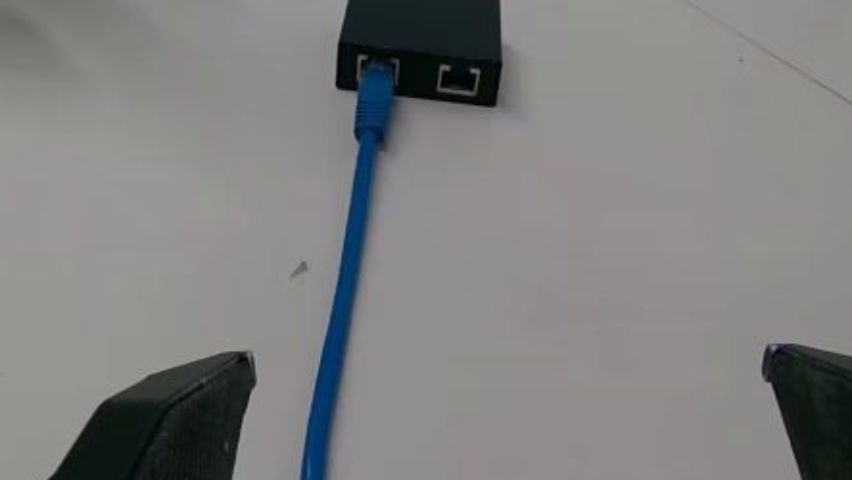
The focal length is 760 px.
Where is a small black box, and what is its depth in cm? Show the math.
Position in the image: (438, 35)
Opposite edges: (341, 32), (500, 51)
Apparent size = sqrt((500 - 341)**2 + (51 - 32)**2) = 160 px
Physical size ~ 5.2 cm
Depth = focal length * physical size / apparent size = 760 * 5.2 / 160 = 24.7 cm
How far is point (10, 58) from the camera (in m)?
0.241
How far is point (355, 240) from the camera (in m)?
0.208
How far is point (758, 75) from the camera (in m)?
0.306
